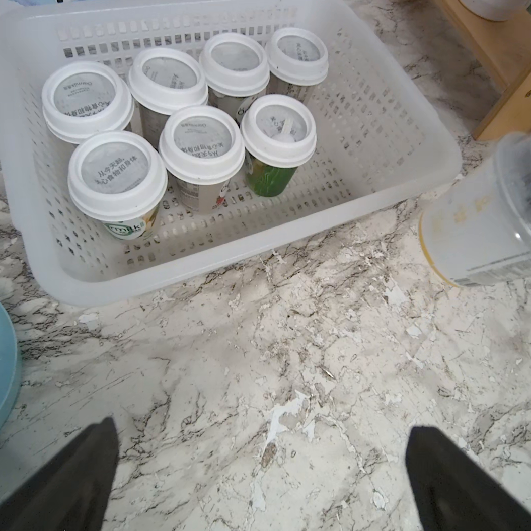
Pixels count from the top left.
- Which side of the basket at pixel x=400, y=118 do I nudge, right or left, so it ends up closer to the middle of the image?
- Right
- If each half of the frame held a separate inventory, which half's inventory, right or left, would be missing the basket at pixel x=400, y=118?
- Left
